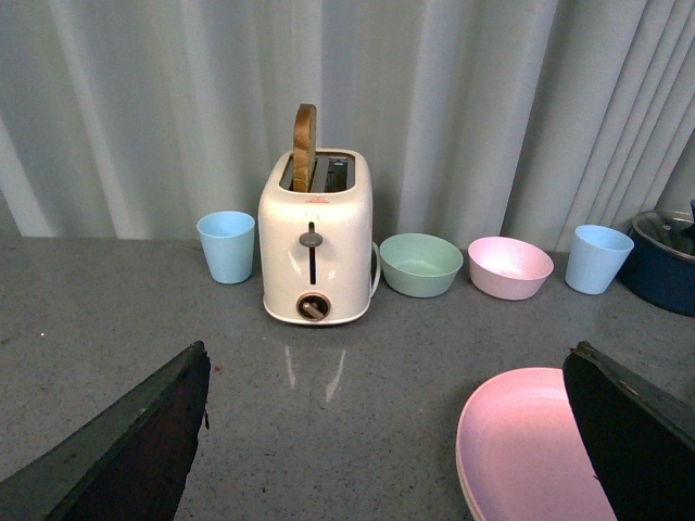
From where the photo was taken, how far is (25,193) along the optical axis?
2.191 feet

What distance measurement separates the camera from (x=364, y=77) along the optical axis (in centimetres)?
61.6

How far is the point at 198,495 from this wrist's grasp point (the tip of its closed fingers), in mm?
329

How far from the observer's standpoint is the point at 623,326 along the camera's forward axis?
57.3cm

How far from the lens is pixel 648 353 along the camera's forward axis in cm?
52.9

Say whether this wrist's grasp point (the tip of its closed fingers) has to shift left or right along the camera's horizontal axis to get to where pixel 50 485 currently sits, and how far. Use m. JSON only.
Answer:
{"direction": "left", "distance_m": 0.050}

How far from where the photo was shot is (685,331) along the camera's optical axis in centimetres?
56.8

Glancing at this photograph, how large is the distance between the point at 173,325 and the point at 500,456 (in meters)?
0.397

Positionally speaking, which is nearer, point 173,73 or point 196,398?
point 196,398

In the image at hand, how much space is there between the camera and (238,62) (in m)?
0.591

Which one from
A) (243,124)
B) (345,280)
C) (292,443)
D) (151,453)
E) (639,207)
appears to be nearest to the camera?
(151,453)

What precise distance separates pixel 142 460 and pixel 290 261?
1.341 feet

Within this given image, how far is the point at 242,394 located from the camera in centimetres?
44.7

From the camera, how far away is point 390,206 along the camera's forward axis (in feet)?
2.305

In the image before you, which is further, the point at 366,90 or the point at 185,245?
the point at 185,245

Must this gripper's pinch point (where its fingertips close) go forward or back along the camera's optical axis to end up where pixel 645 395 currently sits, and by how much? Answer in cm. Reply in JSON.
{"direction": "back", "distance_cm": 2.3}

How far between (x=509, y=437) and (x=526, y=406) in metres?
0.043

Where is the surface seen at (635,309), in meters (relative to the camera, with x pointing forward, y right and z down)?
(0.606, 0.407, 0.061)

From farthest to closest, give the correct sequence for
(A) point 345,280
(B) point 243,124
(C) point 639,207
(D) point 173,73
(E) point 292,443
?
(C) point 639,207
(B) point 243,124
(D) point 173,73
(A) point 345,280
(E) point 292,443

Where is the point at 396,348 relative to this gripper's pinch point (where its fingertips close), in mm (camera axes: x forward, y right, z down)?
(416, 50, 76)

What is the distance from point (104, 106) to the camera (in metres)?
0.598

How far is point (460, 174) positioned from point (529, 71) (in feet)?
0.565

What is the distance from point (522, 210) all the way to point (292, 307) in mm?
433

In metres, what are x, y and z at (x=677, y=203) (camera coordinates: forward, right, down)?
(0.696, 0.534, -0.103)

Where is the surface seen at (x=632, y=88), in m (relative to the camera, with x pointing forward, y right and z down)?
(0.580, 0.385, -0.241)

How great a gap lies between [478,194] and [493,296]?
0.167m

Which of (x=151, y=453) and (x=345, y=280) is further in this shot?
(x=345, y=280)
